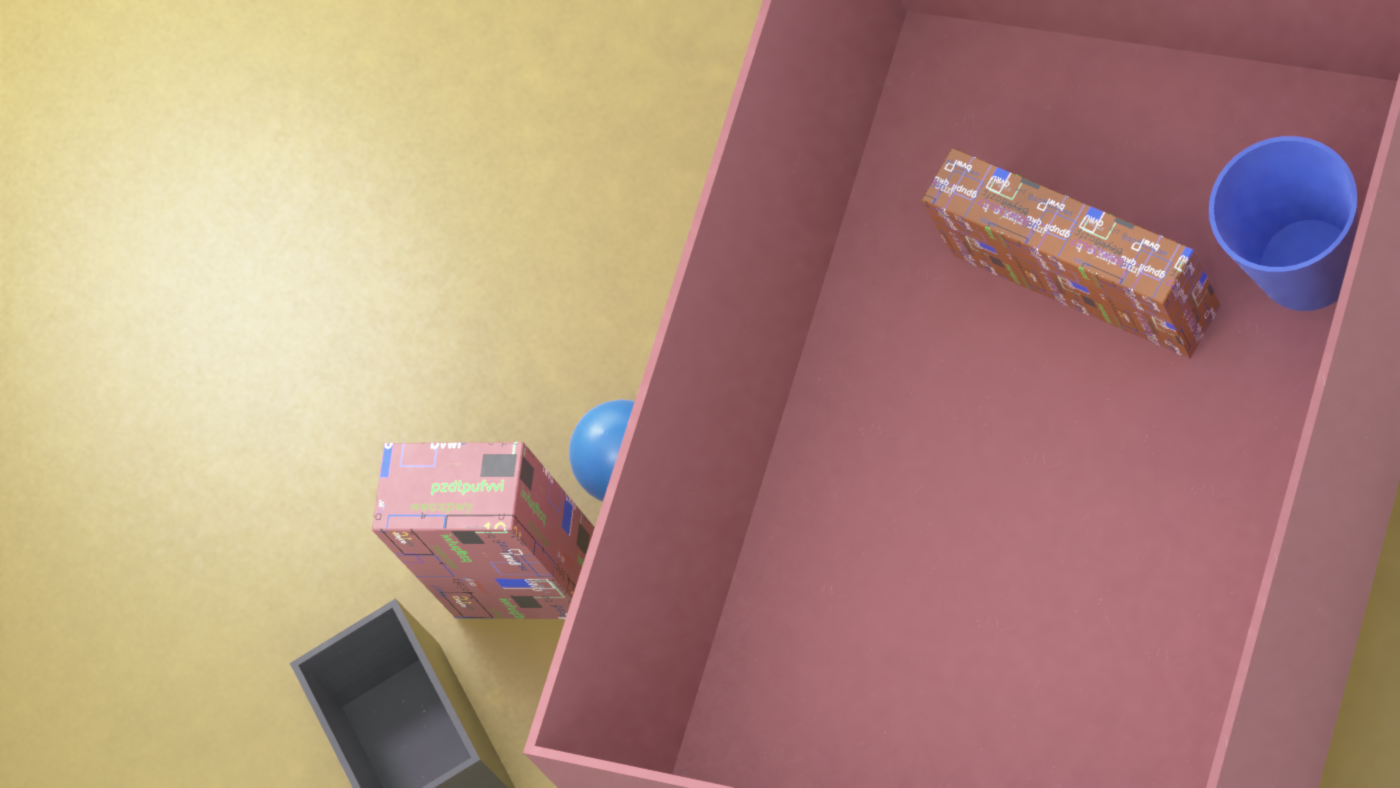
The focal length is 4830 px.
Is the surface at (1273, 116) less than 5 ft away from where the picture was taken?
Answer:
nope
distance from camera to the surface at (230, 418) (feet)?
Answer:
about 10.4 ft
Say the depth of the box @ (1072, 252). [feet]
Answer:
about 9.6 ft
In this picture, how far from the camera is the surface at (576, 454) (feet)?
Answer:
about 9.9 ft
